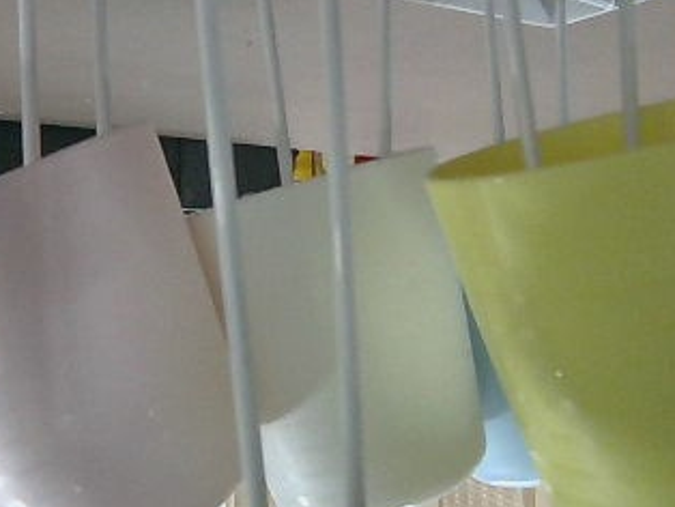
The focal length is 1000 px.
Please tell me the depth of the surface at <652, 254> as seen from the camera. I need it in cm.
15.5 cm.
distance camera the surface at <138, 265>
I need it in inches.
7.9 in.
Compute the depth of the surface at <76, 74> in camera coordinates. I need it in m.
0.466 m.
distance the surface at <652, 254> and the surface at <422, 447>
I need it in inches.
3.9 in.
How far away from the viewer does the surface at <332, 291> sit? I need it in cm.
23.1 cm.
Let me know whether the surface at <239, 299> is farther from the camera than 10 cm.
Yes.
